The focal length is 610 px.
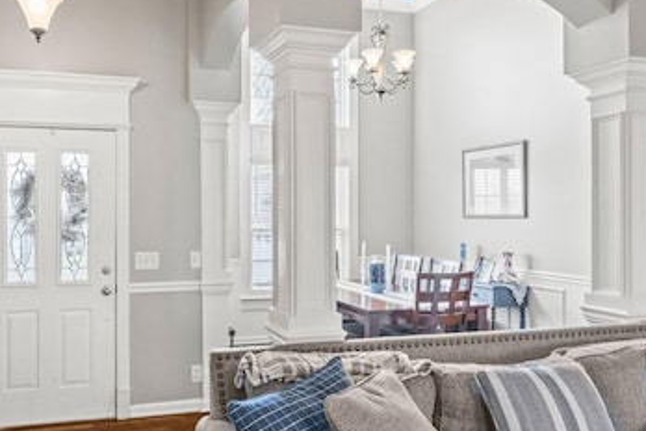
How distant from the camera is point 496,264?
598cm

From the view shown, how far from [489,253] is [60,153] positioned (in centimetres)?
417

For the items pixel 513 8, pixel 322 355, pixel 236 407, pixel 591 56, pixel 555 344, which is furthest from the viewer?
pixel 513 8

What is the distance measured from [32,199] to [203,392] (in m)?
1.76

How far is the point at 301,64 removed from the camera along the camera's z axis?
2.58m

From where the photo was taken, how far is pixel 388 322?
5147 mm

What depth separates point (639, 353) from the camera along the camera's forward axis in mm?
2635

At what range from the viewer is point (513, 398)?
2165mm

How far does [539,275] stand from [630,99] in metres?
2.52

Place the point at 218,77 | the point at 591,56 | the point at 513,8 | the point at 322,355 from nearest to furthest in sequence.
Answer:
the point at 322,355 < the point at 591,56 < the point at 218,77 < the point at 513,8

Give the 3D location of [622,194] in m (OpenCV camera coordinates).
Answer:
(1.50, -0.12, 3.40)

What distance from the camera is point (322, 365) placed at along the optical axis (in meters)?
2.24

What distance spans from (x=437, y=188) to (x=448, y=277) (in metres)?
2.14

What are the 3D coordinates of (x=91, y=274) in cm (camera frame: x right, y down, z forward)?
(-152, 39, 382)

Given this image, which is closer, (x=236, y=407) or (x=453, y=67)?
(x=236, y=407)

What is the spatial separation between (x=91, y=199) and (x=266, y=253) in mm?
2495

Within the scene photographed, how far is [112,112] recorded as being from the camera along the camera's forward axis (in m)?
3.82

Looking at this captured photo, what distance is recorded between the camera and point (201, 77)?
4.05m

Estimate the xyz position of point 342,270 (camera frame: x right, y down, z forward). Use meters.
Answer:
(0.18, 0.59, 6.77)

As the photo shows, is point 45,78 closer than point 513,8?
Yes

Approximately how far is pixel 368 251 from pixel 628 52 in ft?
13.0

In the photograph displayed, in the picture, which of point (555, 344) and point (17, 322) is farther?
point (17, 322)

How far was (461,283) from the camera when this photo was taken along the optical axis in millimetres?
4947
